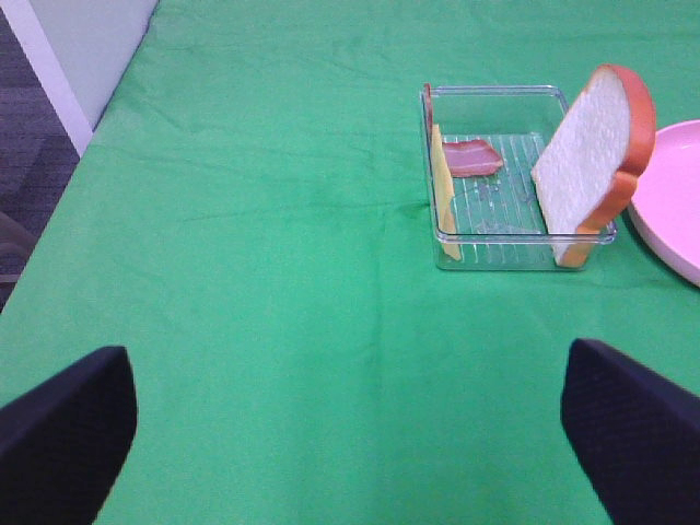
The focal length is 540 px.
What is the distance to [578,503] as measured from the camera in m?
0.33

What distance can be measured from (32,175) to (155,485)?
1.37m

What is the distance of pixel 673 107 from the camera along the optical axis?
0.57m

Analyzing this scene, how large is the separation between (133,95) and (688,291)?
1.862 ft

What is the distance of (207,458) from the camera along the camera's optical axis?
0.35 m

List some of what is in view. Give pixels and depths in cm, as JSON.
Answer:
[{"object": "floor", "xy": [33, 132], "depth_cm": 157.0}]

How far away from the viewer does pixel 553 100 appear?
52.1cm

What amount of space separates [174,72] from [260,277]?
1.050 feet

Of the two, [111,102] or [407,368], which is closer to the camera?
[407,368]

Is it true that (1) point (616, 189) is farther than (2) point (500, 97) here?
No

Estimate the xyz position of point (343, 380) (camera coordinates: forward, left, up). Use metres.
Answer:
(0.382, 0.003, -0.100)

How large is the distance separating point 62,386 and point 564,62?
654 mm

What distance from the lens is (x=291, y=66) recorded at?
0.64 meters

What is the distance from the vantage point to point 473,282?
1.421 feet

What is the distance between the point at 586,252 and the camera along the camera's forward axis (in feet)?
1.35

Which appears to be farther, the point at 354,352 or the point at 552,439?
the point at 354,352

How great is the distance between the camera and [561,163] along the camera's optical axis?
0.45 m

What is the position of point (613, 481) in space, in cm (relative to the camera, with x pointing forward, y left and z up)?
(10.3, -5.0, -4.6)
